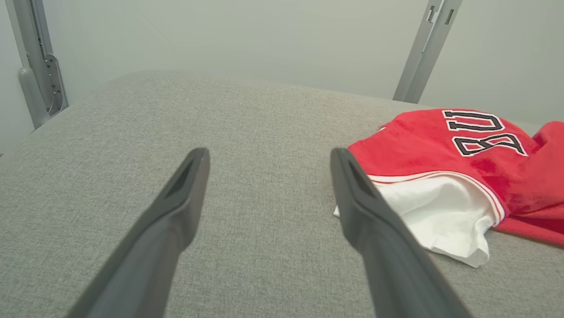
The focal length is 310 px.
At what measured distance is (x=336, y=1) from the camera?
0.713 metres

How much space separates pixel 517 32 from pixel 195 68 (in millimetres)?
819

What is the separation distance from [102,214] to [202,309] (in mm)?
114

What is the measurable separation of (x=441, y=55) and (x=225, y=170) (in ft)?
2.386

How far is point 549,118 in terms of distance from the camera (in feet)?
2.868

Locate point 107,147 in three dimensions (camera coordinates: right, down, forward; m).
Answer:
(-0.181, -0.012, 0.302)

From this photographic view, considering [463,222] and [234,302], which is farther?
[463,222]

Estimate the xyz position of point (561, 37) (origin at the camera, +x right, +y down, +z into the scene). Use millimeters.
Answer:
(695, -301, 756)

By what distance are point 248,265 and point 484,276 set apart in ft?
0.615

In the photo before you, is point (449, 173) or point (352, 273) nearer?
point (352, 273)

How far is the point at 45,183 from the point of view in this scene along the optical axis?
0.255 m

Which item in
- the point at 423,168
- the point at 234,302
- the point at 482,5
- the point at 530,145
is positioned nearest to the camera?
the point at 234,302

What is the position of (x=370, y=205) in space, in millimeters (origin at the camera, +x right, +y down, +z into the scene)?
(23, 12, 81)

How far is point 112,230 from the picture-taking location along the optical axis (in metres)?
0.229

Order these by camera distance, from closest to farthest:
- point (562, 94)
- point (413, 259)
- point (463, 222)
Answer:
point (413, 259) < point (463, 222) < point (562, 94)

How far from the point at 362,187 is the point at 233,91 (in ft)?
1.284

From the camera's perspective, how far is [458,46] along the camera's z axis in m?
0.772

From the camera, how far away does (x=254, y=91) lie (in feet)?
1.526

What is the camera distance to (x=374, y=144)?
313mm

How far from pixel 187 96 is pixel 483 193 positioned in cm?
36.0

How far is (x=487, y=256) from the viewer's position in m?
0.247

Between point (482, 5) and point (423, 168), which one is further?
point (482, 5)

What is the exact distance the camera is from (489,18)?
2.412 ft
